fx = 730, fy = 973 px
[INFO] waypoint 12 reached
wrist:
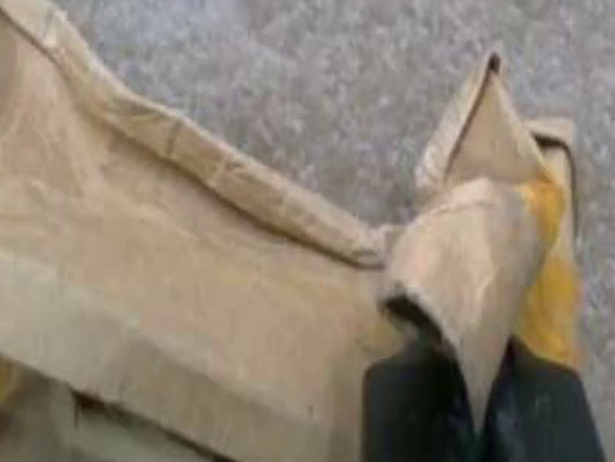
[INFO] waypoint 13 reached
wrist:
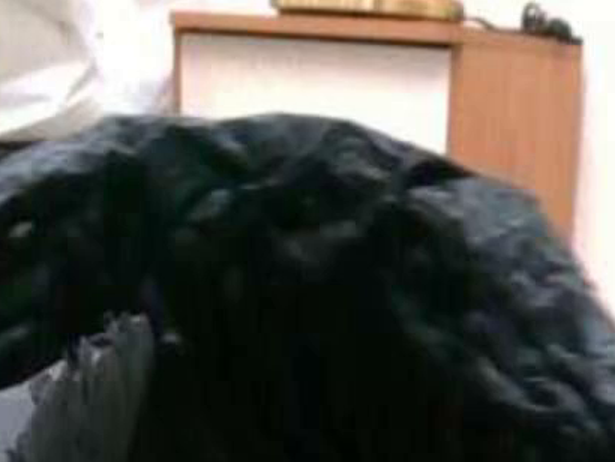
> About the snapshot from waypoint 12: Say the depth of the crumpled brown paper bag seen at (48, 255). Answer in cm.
11.6
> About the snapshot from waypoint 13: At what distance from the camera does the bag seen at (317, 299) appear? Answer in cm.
24.7
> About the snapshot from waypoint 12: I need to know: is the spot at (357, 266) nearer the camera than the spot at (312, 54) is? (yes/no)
Yes.
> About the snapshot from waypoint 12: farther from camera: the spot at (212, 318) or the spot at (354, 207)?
spot at (354, 207)
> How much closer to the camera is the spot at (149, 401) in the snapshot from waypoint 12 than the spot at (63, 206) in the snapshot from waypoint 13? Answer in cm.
12.3
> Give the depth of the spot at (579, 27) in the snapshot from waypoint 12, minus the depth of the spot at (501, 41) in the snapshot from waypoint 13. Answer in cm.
-51.9
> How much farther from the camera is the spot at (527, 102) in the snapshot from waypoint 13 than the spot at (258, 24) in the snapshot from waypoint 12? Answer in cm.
57.4
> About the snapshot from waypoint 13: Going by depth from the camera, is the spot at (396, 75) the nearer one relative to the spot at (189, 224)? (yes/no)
No.
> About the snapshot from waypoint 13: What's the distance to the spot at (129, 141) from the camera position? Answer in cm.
23.5
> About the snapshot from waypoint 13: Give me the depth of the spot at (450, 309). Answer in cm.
20.9
